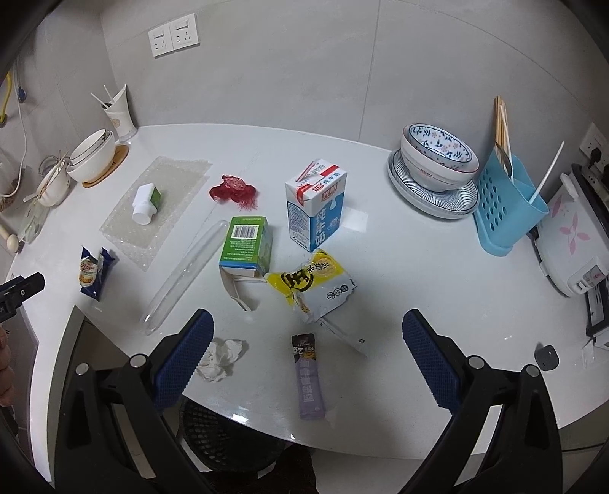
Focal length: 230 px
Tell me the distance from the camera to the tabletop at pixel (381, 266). 12.5 inches
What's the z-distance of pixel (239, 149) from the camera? 18.2 inches
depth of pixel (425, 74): 11.9 inches
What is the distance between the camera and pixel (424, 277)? 12.2 inches
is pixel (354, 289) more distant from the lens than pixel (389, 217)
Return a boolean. False
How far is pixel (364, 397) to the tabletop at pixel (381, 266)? 7.0 inches
